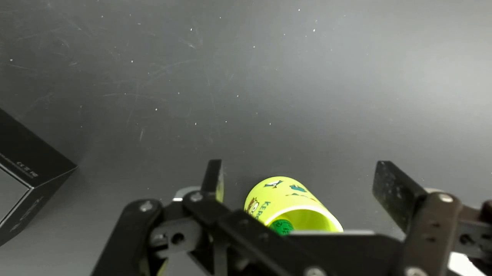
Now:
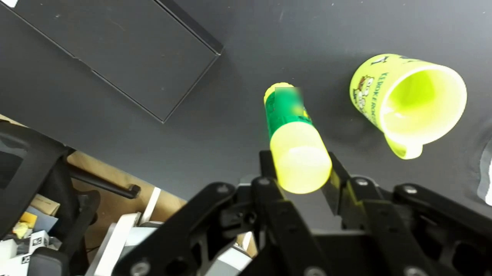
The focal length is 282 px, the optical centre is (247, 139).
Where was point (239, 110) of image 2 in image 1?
[100, 237]
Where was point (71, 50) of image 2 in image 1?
out of view
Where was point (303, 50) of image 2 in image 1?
[169, 169]
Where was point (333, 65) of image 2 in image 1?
hidden
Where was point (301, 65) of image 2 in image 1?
[169, 184]
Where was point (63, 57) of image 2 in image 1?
out of view
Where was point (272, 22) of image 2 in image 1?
[131, 141]
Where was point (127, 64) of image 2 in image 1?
out of view
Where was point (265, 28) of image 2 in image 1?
[124, 147]
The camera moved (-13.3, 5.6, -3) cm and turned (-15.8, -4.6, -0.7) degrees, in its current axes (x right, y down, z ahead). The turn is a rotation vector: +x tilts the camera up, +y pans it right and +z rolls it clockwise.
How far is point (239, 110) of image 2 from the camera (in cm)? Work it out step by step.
Match in image 1: (100, 237)
Lens distortion: small
Without the rotation = (100, 237) rotated by (15.8, 4.6, 0.7) degrees = (134, 152)
Parallax in x = 134 - 239 = -105 px
Pixels from centre = 134 - 247 = -113 px
Depth = (focal length · move right - pixels from centre · move ahead) / parallax = (282 · (-13.3) - (-113) · (-3)) / (-105) = (-3750.6 - 339) / (-105) = -4089.6 / (-105) = 38.9 cm
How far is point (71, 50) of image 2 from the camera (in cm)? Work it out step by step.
Match in image 1: out of view, so can't triangulate
Estimated depth ≈ 28.0 cm
